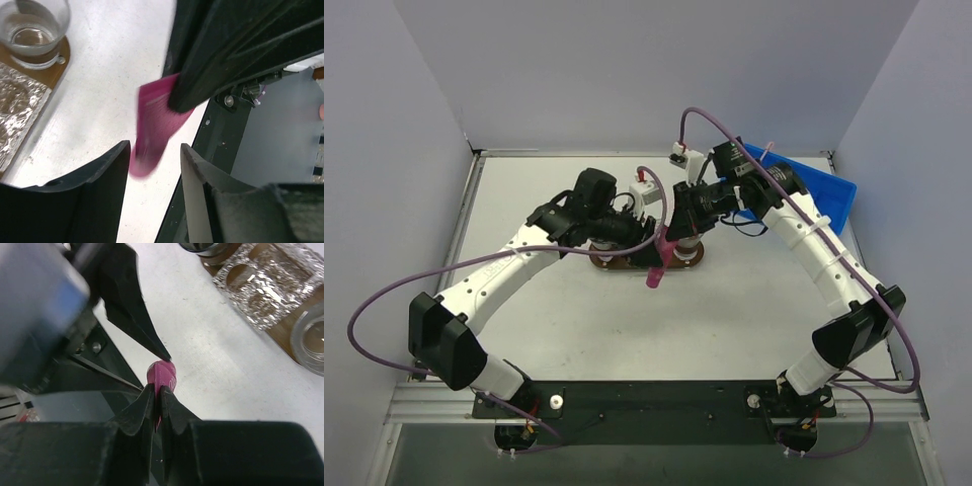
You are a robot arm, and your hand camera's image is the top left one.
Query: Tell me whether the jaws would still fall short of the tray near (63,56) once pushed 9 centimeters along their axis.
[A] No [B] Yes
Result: [B] Yes
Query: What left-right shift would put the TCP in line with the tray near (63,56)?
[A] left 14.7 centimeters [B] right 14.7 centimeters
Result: [A] left 14.7 centimeters
